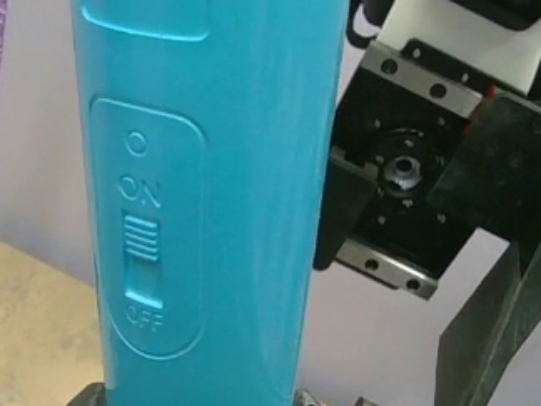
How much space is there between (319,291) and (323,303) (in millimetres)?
15

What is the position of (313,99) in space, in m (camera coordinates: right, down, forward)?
(0.005, -0.013, 0.092)

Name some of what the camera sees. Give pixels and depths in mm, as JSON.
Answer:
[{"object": "bright blue microphone", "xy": [212, 213], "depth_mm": 92}]

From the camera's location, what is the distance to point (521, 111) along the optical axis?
0.848ft

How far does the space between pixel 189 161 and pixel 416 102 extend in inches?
7.77

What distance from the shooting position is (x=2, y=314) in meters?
0.760

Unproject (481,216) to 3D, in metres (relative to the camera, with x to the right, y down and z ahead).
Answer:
(0.081, 0.006, 0.282)

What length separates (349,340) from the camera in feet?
2.754

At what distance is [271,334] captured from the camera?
0.347 ft

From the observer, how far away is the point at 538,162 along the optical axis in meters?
0.268

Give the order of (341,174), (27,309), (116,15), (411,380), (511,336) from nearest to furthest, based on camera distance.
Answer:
1. (116,15)
2. (511,336)
3. (341,174)
4. (27,309)
5. (411,380)

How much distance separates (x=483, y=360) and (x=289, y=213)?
17.6 cm

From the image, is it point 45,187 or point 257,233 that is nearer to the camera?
point 257,233

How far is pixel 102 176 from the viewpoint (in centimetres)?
9.5

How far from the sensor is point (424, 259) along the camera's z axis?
0.310m

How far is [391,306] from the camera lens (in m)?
0.811

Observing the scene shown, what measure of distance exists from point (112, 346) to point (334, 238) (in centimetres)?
20.1

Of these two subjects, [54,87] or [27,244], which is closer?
[54,87]
